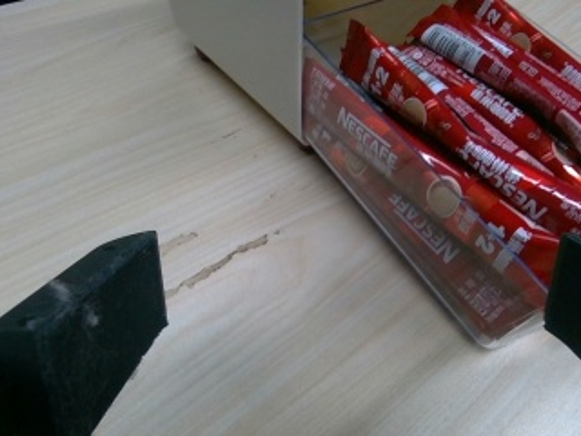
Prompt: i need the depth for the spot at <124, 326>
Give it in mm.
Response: 74mm

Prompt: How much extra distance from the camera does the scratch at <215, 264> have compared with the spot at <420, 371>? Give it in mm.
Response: 34mm

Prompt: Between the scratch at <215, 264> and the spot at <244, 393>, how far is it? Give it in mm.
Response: 64mm

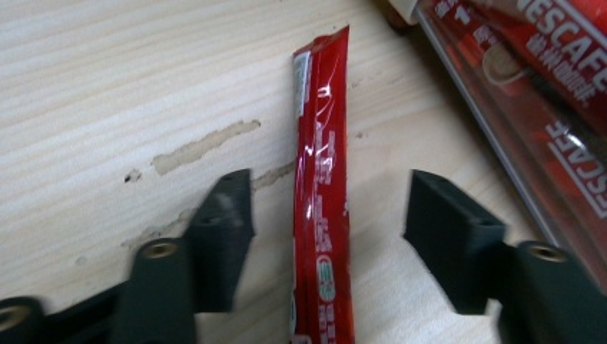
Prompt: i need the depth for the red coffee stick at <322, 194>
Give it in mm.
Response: 107mm

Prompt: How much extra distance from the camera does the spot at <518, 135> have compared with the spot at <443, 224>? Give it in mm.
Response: 31mm

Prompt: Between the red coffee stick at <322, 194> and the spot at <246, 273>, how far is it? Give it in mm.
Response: 39mm

